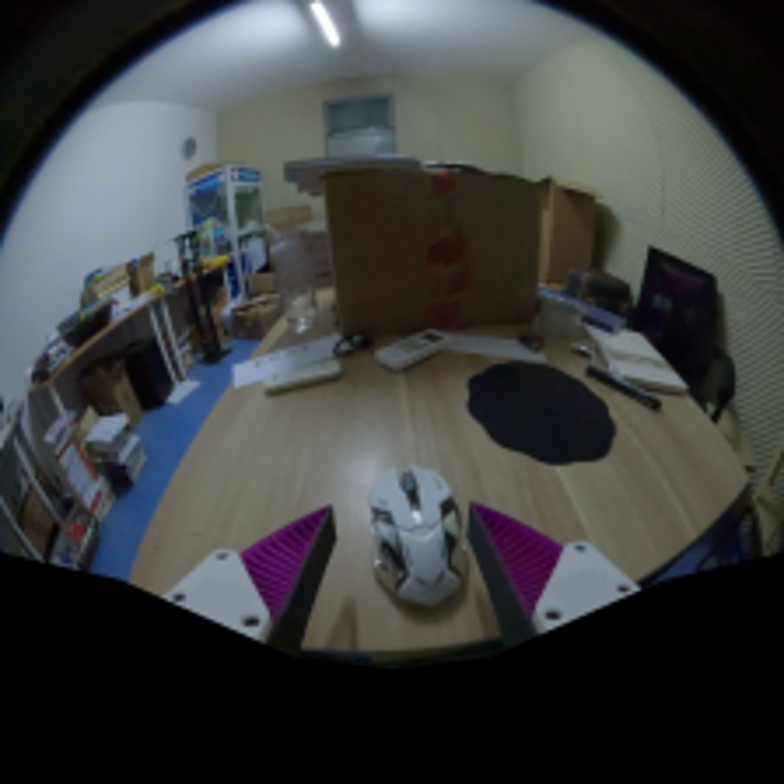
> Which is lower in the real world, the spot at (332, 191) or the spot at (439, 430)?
It's the spot at (439, 430).
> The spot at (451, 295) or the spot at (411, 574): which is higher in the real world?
It's the spot at (451, 295).
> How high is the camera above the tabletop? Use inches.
The camera is at 8.9in.
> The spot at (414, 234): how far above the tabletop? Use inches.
Its height is 7.3in.
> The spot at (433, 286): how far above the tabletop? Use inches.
It's 3.4in up.
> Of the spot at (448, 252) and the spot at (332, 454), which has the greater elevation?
It's the spot at (448, 252).
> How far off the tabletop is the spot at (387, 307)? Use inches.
Its height is 2.1in.
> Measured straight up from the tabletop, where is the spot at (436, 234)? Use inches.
Its height is 7.3in.
